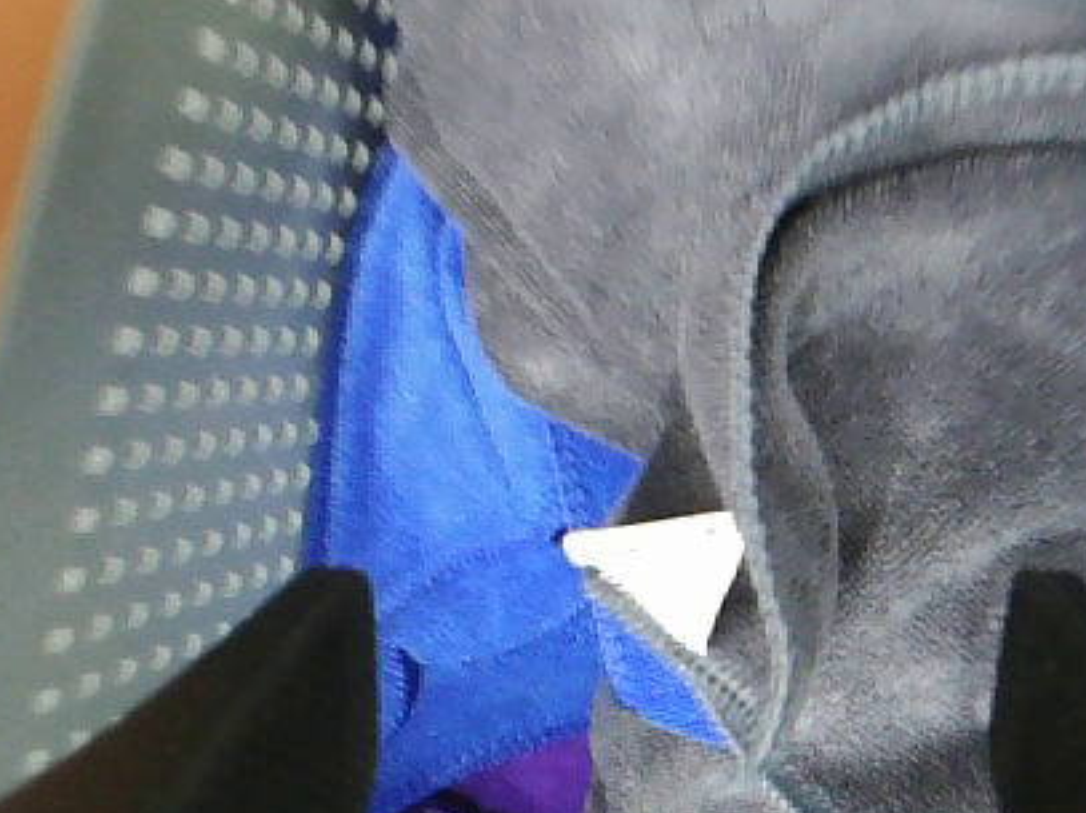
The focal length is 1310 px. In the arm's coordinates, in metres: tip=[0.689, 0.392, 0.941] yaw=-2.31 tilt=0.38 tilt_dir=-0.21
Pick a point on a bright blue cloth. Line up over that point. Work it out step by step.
Bright blue cloth: at (441, 513)
Where the gripper would land: (755, 558)
Offset right in the picture ≈ -0.088 m
Offset up in the picture ≈ -0.019 m (as if seen from straight overhead; perspective puts the point's pixel above the landing spot)
Picture right, in the arm's axes = (cos(yaw), sin(yaw)) = (cos(-2.31), sin(-2.31)) = (-0.674, -0.739)
Picture up, in the arm's axes = (-sin(yaw), cos(yaw)) = (0.739, -0.674)
Move = offset right × picture right + offset up × picture up = -0.088 × (-0.674, -0.739) + (-0.019) × (0.739, -0.674) = (0.045, 0.078) m
Target = tip + move = (0.689, 0.392) + (0.045, 0.078) = (0.734, 0.470) m
Length of the move = √(0.045² + 0.078²) = 0.090 m
Lined up to begin with (within 0.02 m)? 0.090 ≥ 0.02, so no
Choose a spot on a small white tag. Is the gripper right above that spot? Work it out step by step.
Small white tag: at (671, 574)
Where the gripper would land: (755, 558)
Offset right in the picture ≈ -0.016 m
Offset up in the picture ≈ -0.009 m
Picture right, in the arm's axes = (cos(yaw), sin(yaw)) = (cos(-2.31), sin(-2.31)) = (-0.674, -0.739)
Picture up, in the arm's axes = (-sin(yaw), cos(yaw)) = (0.739, -0.674)
Move = offset right × picture right + offset up × picture up = -0.016 × (-0.674, -0.739) + (-0.009) × (0.739, -0.674) = (0.004, 0.018) m
Target = tip + move = (0.689, 0.392) + (0.004, 0.018) = (0.693, 0.410) m
Length of the move = √(0.004² + 0.018²) = 0.018 m
Lined up (within 0.02 m)? 0.018 < 0.02, so yes
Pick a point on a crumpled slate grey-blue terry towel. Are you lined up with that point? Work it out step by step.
Crumpled slate grey-blue terry towel: at (1041, 409)
Where the gripper would land: (755, 558)
Offset right in the picture ≈ 0.039 m
Offset up in the picture ≈ 0.015 m
Picture right, in the arm's axes = (cos(yaw), sin(yaw)) = (cos(-2.31), sin(-2.31)) = (-0.674, -0.739)
Picture up, in the arm's axes = (-sin(yaw), cos(yaw)) = (0.739, -0.674)
Move = offset right × picture right + offset up × picture up = 0.039 × (-0.674, -0.739) + 0.015 × (0.739, -0.674) = (-0.015, -0.039) m
Target = tip + move = (0.689, 0.392) + (-0.015, -0.039) = (0.674, 0.353) m
Length of the move = √((-0.015)² + (-0.039)²) = 0.042 m
Lined up (within 0.02 m)? 0.042 ≥ 0.02, so no
